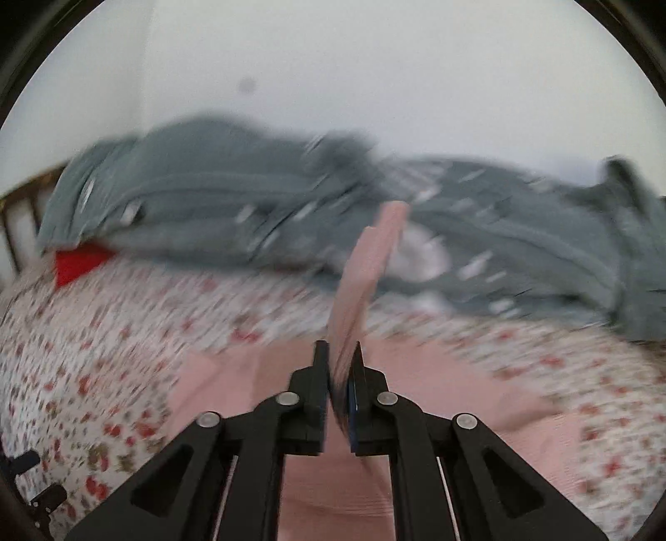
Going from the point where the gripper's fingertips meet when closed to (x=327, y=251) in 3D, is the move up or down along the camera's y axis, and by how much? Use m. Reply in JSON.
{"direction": "up", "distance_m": 0.080}

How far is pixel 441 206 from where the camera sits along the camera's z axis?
34.5 cm

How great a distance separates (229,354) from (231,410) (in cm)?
8.2

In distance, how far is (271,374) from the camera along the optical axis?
0.264 metres

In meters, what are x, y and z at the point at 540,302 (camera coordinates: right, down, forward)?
(0.323, 0.031, 0.318)

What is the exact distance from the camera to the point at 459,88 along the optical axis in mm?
445

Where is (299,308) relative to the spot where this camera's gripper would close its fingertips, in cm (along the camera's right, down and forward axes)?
(-5.7, -0.1, 23.6)

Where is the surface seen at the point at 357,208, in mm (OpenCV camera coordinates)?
(27, -106, 354)

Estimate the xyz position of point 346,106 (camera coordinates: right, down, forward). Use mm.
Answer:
(20, -448, 538)

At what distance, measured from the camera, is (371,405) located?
0.078m

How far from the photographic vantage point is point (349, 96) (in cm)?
52.3

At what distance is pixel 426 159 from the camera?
20.84 inches

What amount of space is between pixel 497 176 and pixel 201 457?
24.71 inches

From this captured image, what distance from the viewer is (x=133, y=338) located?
27.7 cm

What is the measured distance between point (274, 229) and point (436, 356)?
286 mm

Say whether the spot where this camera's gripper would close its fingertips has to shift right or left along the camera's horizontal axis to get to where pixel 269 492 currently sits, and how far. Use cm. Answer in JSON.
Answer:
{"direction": "left", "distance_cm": 1.7}

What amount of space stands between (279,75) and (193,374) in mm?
729

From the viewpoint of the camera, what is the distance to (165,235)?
386 millimetres

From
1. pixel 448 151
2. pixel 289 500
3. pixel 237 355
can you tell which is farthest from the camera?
pixel 448 151

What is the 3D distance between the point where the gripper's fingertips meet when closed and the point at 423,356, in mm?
199

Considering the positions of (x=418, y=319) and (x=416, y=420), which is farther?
(x=418, y=319)

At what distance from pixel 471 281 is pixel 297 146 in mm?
365

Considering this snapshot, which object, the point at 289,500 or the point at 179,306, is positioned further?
the point at 179,306

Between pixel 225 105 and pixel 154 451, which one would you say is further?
pixel 225 105

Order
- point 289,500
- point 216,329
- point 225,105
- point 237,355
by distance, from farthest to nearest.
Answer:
point 225,105
point 216,329
point 237,355
point 289,500

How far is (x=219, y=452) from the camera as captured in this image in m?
0.057

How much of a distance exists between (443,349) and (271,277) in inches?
11.76
